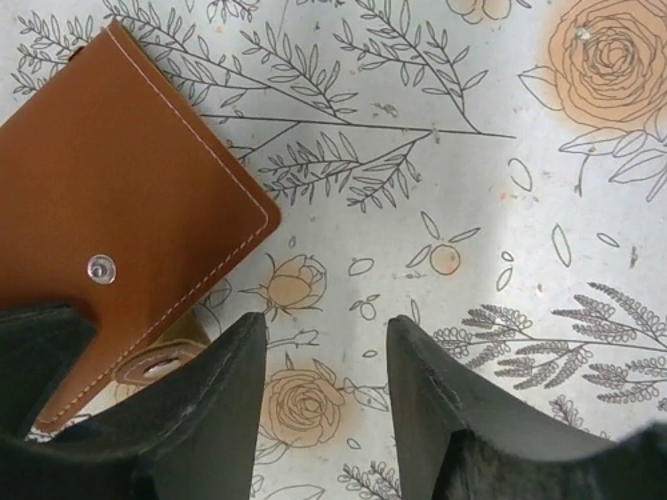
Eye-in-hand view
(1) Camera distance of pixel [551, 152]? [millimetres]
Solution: 172 mm from the camera.
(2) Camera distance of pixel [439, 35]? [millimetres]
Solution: 171 mm from the camera.
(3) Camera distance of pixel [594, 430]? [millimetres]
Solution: 177 mm from the camera.
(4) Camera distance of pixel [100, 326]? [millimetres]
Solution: 167 mm from the camera.
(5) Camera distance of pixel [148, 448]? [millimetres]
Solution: 64 mm from the camera.
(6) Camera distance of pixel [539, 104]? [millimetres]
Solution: 171 mm from the camera.
